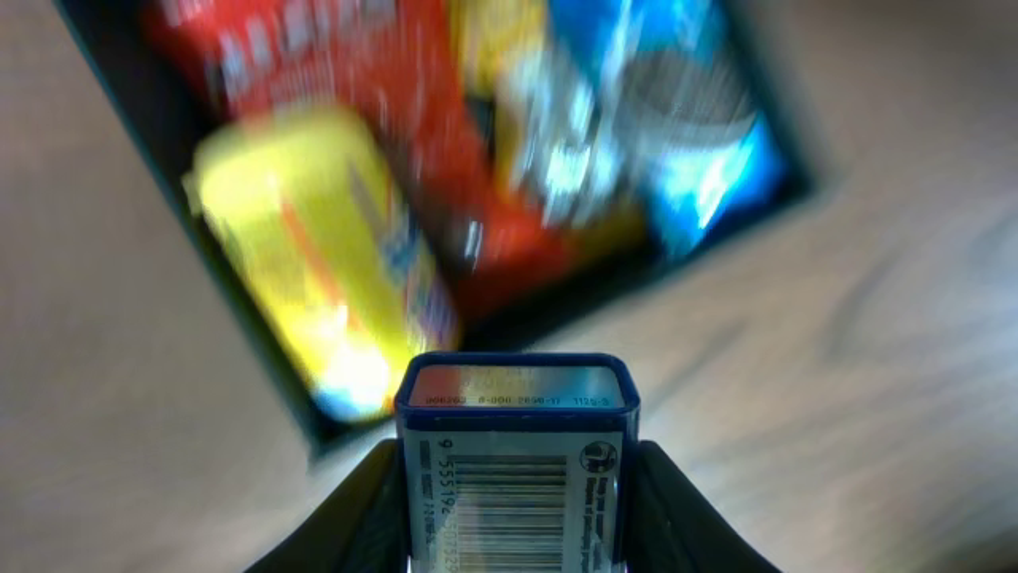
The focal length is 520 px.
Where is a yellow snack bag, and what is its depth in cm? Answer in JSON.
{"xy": [298, 199], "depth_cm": 14.6}
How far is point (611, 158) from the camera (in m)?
0.205
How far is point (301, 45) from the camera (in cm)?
18.5
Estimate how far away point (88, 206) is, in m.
0.221
